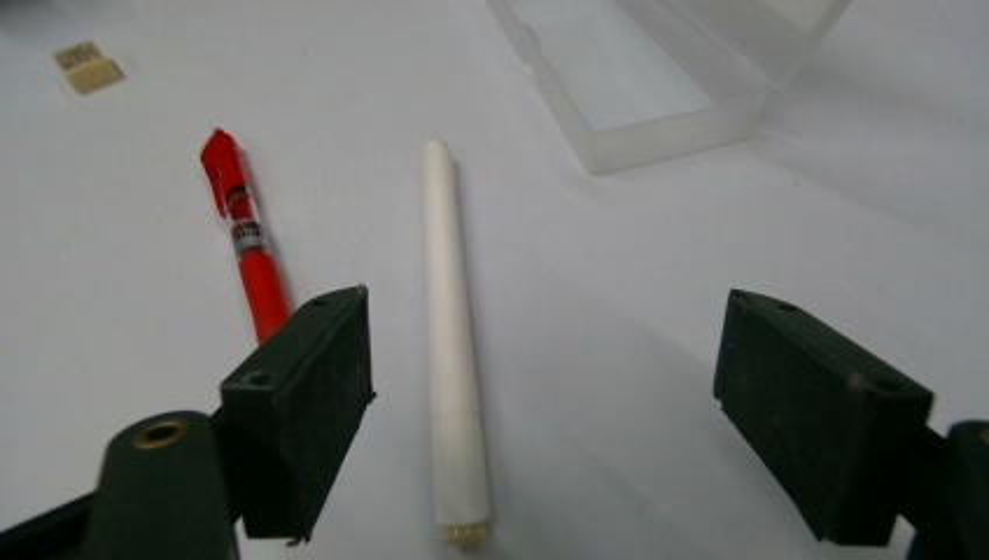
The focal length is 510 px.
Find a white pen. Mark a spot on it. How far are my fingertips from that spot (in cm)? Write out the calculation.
Where the fingertips would meet: pixel (533, 309), depth ≈ 11.2 cm
White pen: pixel (458, 465), depth ≈ 12.4 cm
Forward = object depth − fingertip depth = 12.4 − 11.2 = 1.2 cm
Right of the fingertips ≈ -1.7 cm
Down from the fingertips ≈ 3.9 cm
Straight-line distance = √(forward² + right² + down²) = √(1.2² + (-1.7)² + 3.9²) = 4.4 cm
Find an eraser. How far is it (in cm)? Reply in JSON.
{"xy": [92, 71], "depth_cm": 27.7}
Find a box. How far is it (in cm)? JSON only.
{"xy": [656, 71], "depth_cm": 23.7}
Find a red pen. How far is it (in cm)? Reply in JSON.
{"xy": [220, 155], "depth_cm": 21.3}
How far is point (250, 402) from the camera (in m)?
0.062
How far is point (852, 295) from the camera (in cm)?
15.1
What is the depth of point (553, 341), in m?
0.151
